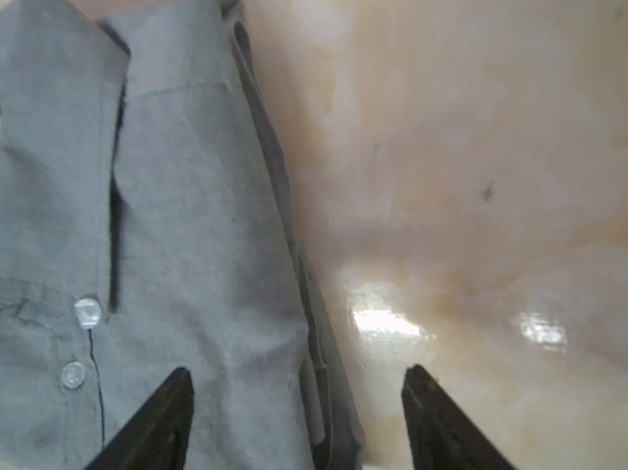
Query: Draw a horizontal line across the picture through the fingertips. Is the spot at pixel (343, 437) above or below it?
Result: below
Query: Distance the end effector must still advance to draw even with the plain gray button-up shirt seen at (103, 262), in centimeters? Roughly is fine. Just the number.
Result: 4
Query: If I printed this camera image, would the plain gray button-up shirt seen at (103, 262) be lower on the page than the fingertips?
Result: no
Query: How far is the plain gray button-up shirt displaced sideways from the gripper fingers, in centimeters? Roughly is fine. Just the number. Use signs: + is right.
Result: -7
